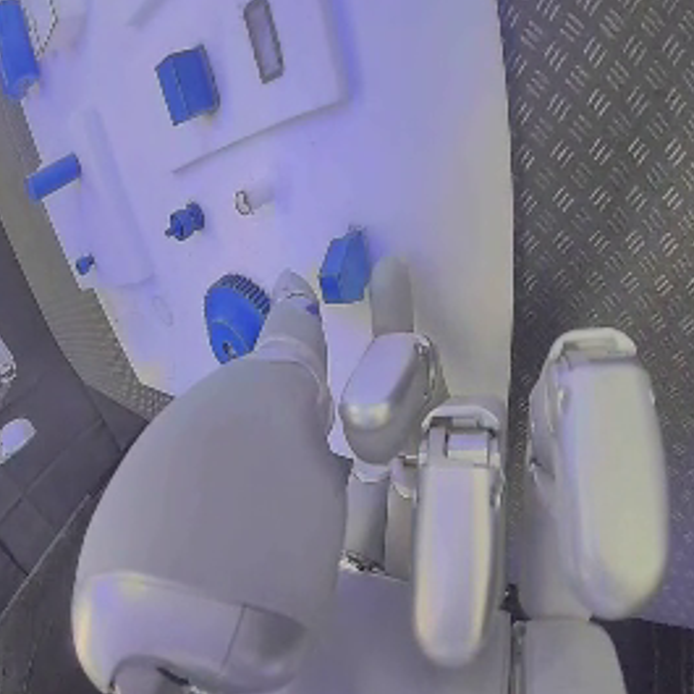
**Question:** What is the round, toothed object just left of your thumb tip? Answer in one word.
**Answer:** gear

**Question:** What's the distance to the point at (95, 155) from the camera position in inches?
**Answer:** around 7.3 inches

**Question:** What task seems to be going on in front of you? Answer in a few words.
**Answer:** picking up small blue parts

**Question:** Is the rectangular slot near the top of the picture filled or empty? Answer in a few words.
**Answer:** It is empty

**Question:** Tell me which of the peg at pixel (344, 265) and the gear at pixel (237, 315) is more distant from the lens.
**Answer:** the gear

